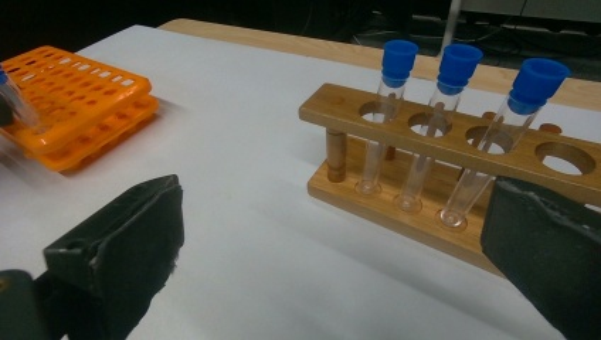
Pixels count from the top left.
From the lens, the wooden rack seen at (x=454, y=149) is about 0.152 m away.
The depth of the point at (x=296, y=14) is 1.509 m.
The estimated depth of the point at (x=261, y=135) from the camera is 0.314 m.
The vector from the wooden rack seen at (x=454, y=149) to the point at (x=165, y=296) has a length of 0.198 m.
From the viewpoint of this photo, the point at (x=376, y=160) is 0.201 m away.
In this photo, of the point at (x=401, y=197) and the point at (x=458, y=46), the more distant one is the point at (x=401, y=197).
